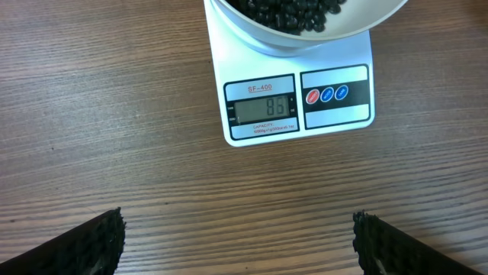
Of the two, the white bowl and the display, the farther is the display.
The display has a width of two centimetres.
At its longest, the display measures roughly five centimetres.
